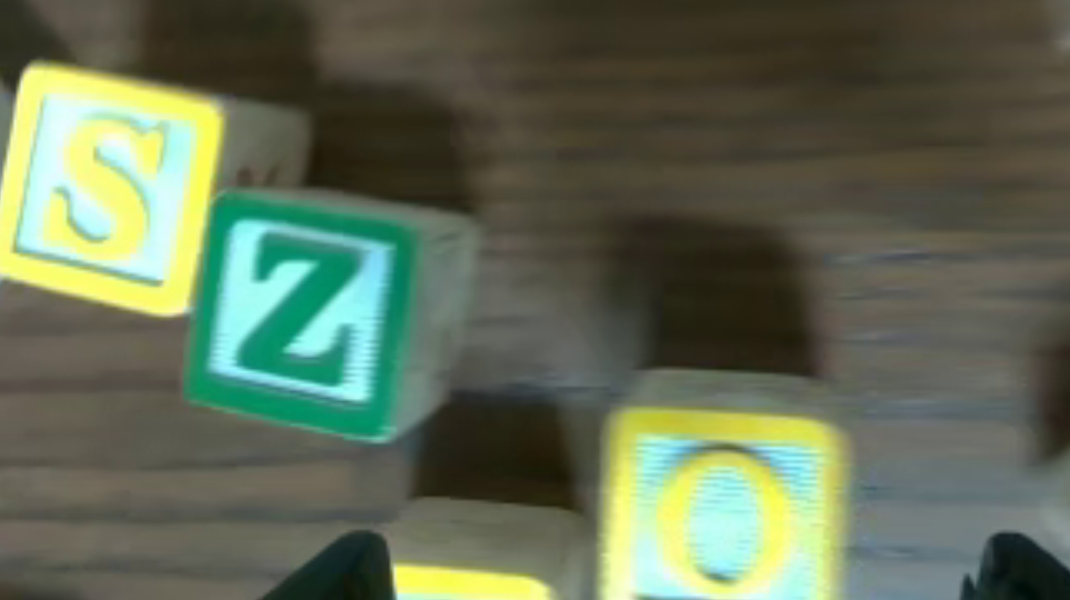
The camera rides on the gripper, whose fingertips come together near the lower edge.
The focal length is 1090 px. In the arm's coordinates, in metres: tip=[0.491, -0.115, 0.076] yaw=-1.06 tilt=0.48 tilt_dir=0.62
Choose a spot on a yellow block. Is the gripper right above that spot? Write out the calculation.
Yellow block: at (725, 478)
Spot straight below the gripper: (684, 481)
Error right in the image ≈ 0.005 m
Error up in the image ≈ 0.001 m
Image right, in the arm's axes = (cos(yaw), sin(yaw)) = (cos(-1.06), sin(-1.06)) = (0.489, -0.872)
Image up, in the arm's axes = (-sin(yaw), cos(yaw)) = (0.872, 0.489)
Move = error right × image right + error up × image up = 0.005 × (0.489, -0.872) + 0.001 × (0.872, 0.489) = (0.003, -0.004) m
Target = tip + move = (0.491, -0.115) + (0.003, -0.004) = (0.494, -0.119) m
Distance to move = √(0.003² + (-0.004)²) = 0.005 m
Lined up (within 0.02 m)? 0.005 < 0.02, so yes
